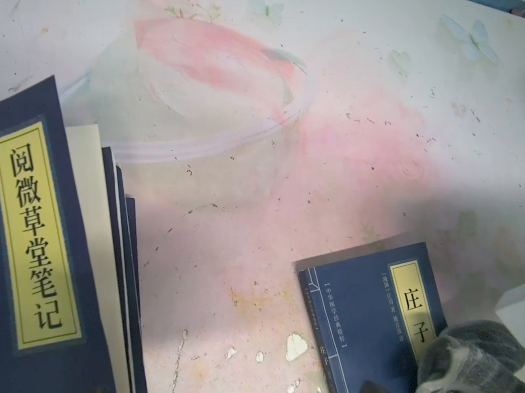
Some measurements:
Using the book at x=370, y=296 as the anchor, say whether the grey cloth at x=473, y=359 is right or left of it in the image.
=> right
If the gripper were moved 2 in forward, would its fingertips pass beyond the grey cloth at x=473, y=359?
=> no
In this photo, would you say the grey cloth at x=473, y=359 is down or up from the book at x=370, y=296?
=> down
